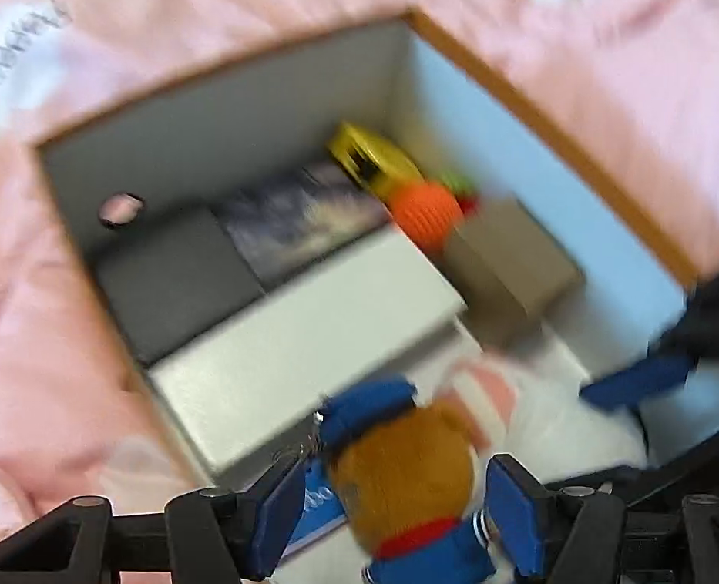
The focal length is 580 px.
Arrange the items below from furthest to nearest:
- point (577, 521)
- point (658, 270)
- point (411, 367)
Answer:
point (411, 367), point (658, 270), point (577, 521)

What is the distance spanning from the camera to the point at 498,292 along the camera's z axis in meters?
0.26

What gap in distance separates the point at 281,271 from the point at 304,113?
0.267 feet

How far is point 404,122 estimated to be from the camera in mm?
307

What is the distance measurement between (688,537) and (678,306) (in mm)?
153

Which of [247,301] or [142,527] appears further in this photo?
[247,301]

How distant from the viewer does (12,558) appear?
69 millimetres

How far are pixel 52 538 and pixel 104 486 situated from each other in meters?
0.15

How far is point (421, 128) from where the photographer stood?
0.982 feet

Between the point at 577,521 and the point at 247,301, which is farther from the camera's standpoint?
the point at 247,301

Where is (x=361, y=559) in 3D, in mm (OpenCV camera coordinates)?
(0, 118, 233)

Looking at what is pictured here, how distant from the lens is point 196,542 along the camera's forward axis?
0.261ft

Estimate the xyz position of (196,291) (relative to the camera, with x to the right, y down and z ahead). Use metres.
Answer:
(-0.080, -0.001, 0.273)

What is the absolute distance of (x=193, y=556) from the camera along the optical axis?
0.248 feet

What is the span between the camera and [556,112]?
0.894 ft

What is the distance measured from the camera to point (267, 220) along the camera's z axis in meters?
0.29

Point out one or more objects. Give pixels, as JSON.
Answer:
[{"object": "bear", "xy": [404, 472]}]

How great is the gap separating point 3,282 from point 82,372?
8.7cm
